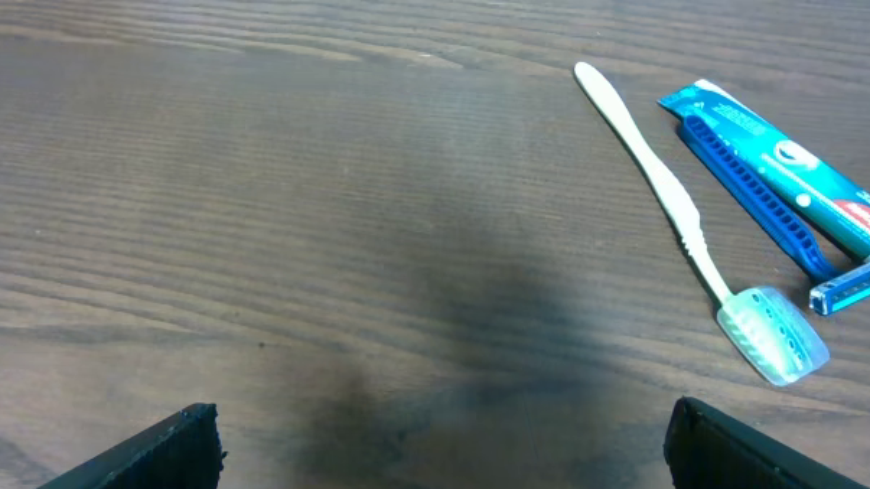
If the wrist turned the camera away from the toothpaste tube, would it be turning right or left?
left

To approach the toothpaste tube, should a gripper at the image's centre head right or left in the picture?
right

